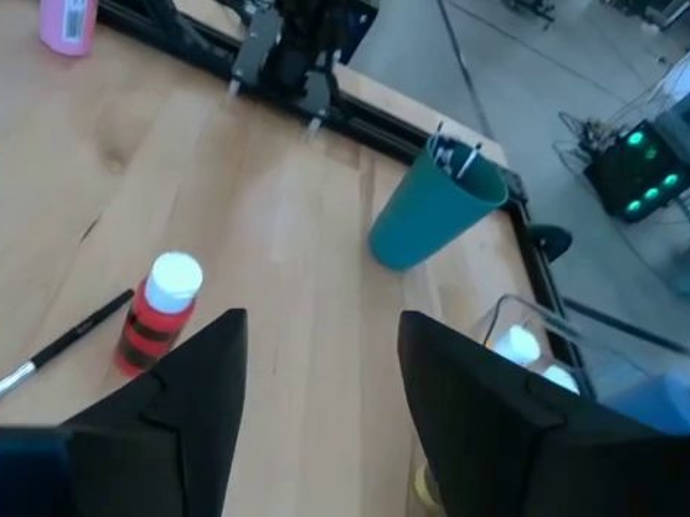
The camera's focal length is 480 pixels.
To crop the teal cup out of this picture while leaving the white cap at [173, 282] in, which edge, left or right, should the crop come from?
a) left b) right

b) right

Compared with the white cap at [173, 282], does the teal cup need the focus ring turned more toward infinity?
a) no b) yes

b) yes

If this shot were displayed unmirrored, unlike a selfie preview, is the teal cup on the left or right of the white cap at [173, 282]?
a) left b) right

b) right

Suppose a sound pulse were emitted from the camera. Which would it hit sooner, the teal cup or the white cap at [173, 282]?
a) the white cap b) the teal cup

a) the white cap

